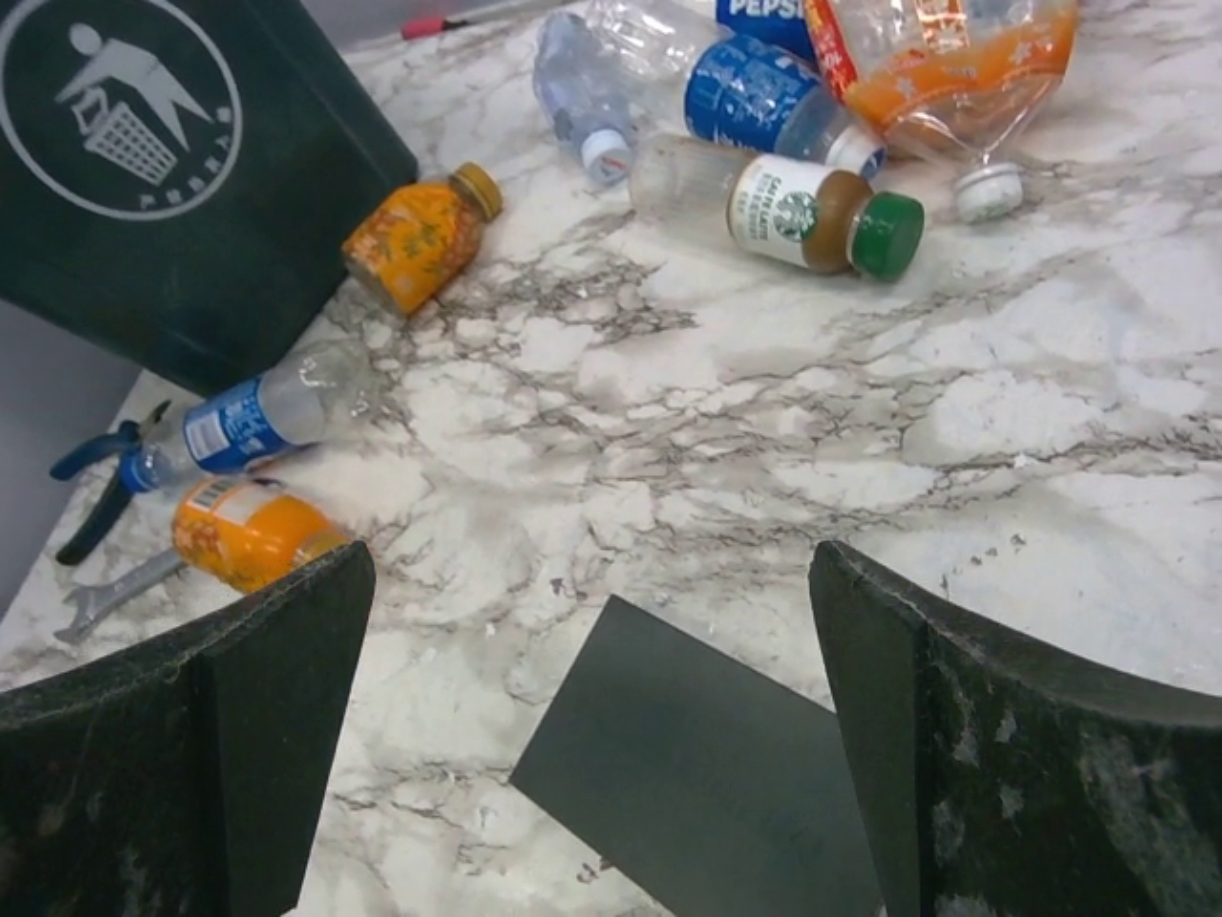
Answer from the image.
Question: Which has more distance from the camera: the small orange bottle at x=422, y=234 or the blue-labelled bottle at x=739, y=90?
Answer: The small orange bottle is the more distant one.

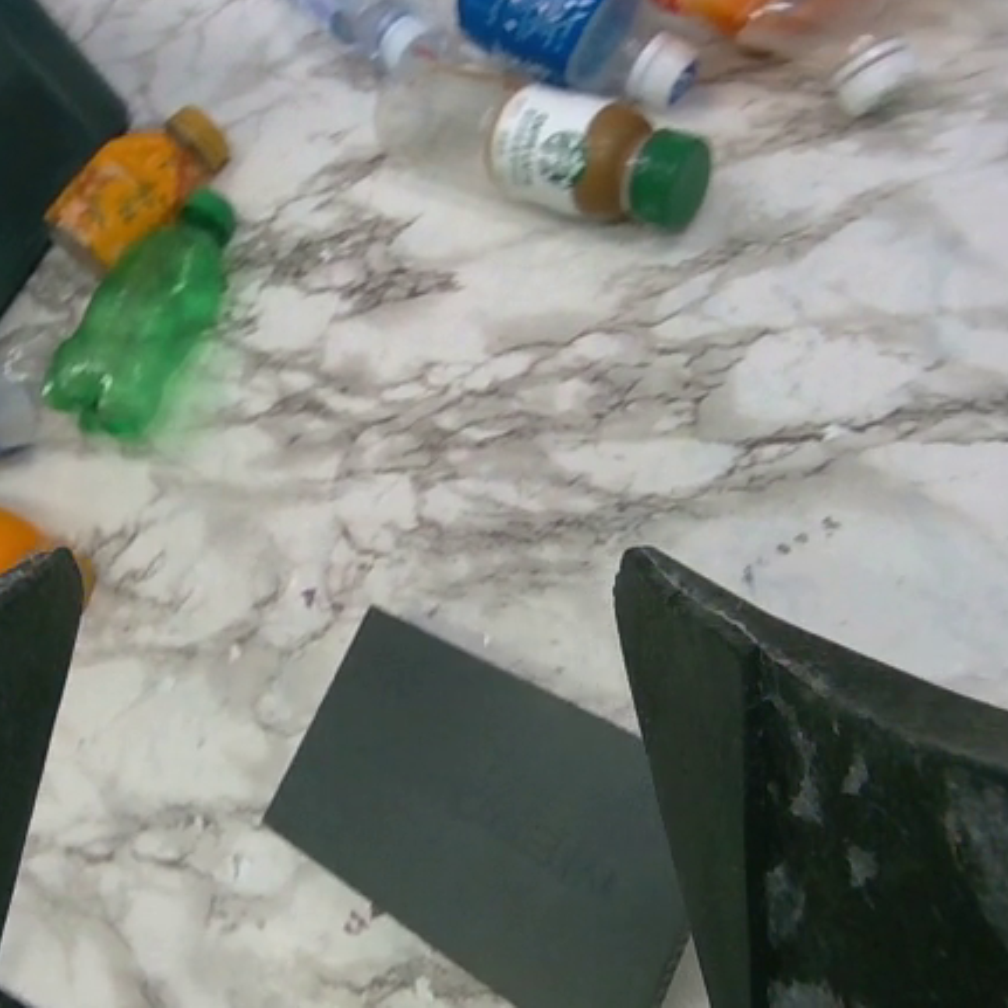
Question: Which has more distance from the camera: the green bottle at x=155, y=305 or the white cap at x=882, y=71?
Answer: The green bottle is the more distant one.

